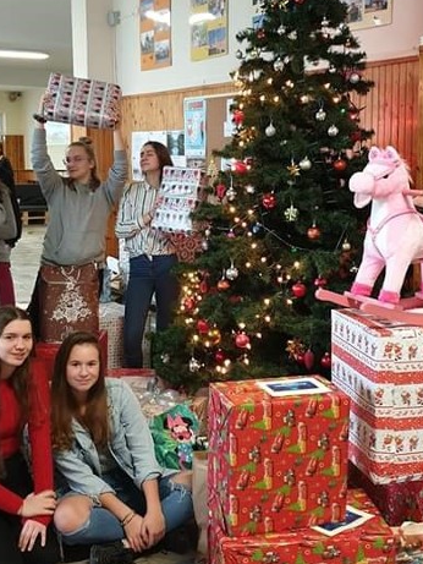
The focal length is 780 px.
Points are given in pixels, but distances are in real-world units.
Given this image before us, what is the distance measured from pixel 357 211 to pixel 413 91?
1.01m

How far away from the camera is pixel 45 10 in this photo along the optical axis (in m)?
9.25

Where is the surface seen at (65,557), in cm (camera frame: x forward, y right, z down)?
(282, -51, 96)

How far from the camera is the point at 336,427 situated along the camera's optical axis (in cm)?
231

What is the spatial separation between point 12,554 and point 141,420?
63 cm

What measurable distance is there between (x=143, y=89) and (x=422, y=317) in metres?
4.66

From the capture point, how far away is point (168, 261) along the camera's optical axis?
4.46 metres

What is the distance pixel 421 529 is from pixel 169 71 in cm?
472

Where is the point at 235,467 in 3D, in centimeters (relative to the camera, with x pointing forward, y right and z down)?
(226, 7, 52)

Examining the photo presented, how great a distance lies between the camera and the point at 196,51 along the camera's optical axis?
591 centimetres

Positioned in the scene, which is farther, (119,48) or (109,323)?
(119,48)

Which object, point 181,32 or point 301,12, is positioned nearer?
point 301,12

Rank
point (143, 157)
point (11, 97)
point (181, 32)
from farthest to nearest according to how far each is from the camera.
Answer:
point (11, 97), point (181, 32), point (143, 157)

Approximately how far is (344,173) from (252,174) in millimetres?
413

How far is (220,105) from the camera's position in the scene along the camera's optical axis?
5649mm

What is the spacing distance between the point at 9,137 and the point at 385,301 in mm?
18241

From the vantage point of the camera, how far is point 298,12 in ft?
11.3

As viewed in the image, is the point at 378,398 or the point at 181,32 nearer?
the point at 378,398

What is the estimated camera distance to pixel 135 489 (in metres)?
2.99

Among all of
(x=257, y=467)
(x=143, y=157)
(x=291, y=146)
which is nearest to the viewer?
(x=257, y=467)

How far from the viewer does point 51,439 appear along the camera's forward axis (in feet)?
9.15

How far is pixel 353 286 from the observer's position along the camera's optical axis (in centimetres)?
290

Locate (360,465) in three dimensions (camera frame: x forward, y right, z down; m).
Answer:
(2.59, 0.48, 0.59)
